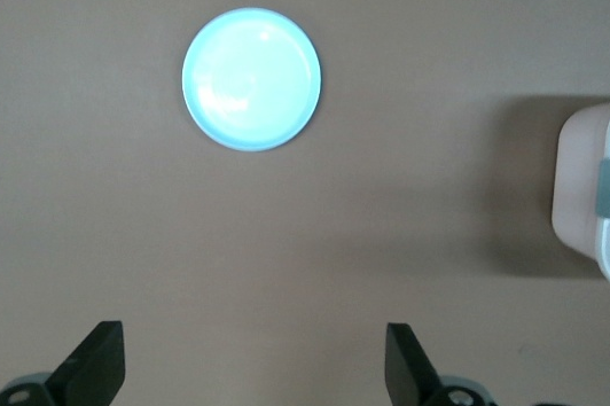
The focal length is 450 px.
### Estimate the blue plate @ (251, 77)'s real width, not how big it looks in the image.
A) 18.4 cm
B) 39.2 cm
A)

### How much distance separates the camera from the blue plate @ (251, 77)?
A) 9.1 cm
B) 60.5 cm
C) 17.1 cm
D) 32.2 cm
B)

